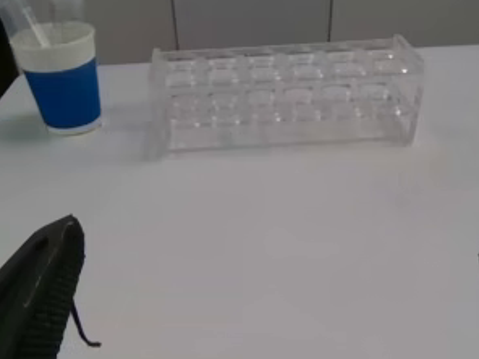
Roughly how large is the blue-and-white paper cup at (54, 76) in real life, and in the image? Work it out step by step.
True span ≈ 10.4 cm
Edges: (51, 24), (59, 132)
Span in the image = sqrt((59 - 51)^2 + (132 - 24)^2) = 108 px
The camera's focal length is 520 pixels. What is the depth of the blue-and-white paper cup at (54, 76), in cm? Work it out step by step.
Distance = focal length * true span / span in the image = 520 * 10.4 / 108 = 50.1 cm
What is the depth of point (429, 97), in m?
0.553
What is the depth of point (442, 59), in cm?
62.6
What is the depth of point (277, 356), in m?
0.305
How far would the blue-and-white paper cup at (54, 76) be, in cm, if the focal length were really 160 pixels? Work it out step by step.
Distance = focal length * true span / span in the image = 160 * 10.4 / 108 = 15.4 cm
